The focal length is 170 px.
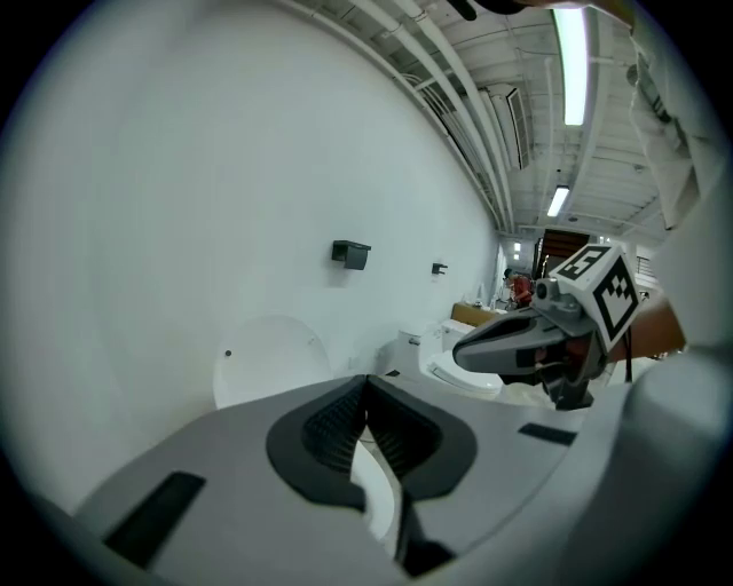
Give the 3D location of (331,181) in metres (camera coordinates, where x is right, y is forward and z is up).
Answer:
(-0.162, 0.755, 0.544)

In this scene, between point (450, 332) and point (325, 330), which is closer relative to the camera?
point (325, 330)

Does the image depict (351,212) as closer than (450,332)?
Yes

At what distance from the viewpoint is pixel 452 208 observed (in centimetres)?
168.1

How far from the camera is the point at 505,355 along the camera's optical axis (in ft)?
0.406

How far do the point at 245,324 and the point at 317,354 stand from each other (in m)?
0.249

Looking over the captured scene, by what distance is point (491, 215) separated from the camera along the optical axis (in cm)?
305.9

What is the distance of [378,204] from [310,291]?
2.141ft

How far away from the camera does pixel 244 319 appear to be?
2.066 feet

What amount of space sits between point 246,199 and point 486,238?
377.1 cm

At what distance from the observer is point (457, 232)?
6.105 ft

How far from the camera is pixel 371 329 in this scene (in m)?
1.165

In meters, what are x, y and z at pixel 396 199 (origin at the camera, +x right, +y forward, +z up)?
(0.217, 1.079, 0.627)

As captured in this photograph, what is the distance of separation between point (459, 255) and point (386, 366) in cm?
163.0

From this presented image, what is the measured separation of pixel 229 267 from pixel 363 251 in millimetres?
598

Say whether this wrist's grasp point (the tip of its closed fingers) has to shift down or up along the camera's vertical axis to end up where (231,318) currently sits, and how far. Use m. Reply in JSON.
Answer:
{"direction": "down", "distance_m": 0.054}

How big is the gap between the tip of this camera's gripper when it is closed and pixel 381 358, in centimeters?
130.9

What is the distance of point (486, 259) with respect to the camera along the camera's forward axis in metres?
3.116

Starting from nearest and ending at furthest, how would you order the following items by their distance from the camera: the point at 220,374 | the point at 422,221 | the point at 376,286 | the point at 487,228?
the point at 220,374
the point at 376,286
the point at 422,221
the point at 487,228

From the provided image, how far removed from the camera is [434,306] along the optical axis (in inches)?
70.06

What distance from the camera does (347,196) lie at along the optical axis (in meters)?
0.833

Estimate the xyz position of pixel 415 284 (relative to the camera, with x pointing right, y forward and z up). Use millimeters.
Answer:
(425, 1425, 65)

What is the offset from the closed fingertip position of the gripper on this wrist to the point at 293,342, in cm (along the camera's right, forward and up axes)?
(-23.0, 39.8, -10.6)

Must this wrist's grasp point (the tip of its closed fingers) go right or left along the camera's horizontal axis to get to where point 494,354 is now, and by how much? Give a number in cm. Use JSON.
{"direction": "right", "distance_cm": 10.9}

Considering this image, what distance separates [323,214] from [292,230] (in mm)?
174

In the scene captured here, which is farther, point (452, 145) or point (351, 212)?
point (452, 145)

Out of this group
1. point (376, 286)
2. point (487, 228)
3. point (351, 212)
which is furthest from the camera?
point (487, 228)
